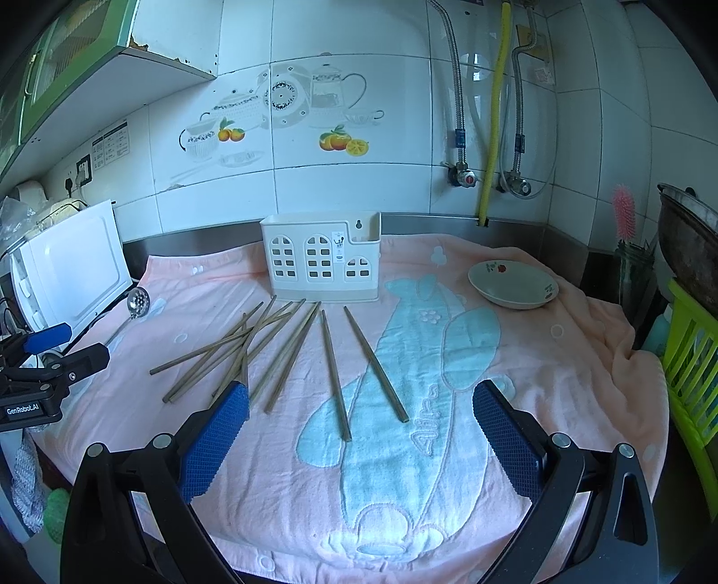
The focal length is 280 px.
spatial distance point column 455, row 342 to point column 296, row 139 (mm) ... 485
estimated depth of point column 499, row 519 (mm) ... 161
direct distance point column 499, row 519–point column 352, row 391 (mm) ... 214
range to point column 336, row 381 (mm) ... 312
